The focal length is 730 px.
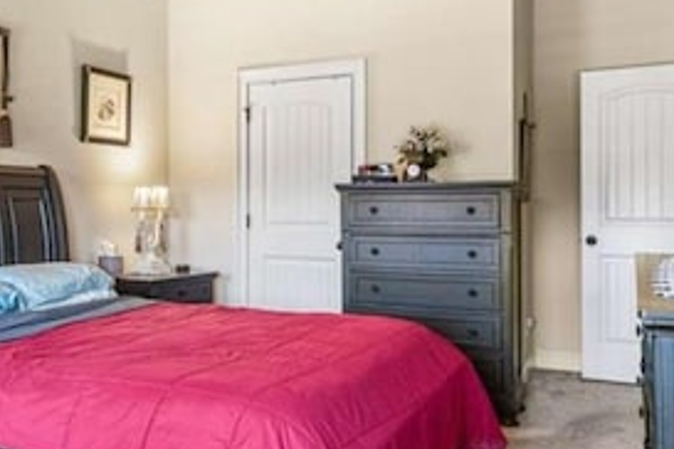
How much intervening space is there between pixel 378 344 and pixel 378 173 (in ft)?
6.87

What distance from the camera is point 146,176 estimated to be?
516 centimetres

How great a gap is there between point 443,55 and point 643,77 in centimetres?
147

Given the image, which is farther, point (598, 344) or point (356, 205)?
point (598, 344)

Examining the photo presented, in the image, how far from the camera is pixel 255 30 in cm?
519

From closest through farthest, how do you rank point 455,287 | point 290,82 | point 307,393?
point 307,393 → point 455,287 → point 290,82

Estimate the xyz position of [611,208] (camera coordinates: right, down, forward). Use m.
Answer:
(1.82, -0.11, 5.34)

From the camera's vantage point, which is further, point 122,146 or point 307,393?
point 122,146

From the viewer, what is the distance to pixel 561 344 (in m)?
5.59

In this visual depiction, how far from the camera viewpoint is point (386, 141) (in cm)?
489

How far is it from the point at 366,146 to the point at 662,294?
309cm

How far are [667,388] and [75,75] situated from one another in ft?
12.7

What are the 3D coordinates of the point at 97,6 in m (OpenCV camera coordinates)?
(-1.59, -1.44, 4.63)

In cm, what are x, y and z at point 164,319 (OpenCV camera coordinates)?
(-78, 42, 319)

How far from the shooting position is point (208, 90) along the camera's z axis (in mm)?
5311

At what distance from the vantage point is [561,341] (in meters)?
5.59

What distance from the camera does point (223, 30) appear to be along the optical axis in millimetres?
5265

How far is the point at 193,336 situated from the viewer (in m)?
2.81

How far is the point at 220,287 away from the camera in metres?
5.34

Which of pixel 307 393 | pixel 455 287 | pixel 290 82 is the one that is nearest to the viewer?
pixel 307 393

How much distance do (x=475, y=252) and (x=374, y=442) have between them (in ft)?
7.60

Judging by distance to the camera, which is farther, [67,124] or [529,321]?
[529,321]

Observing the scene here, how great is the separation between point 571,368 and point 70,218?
12.0ft
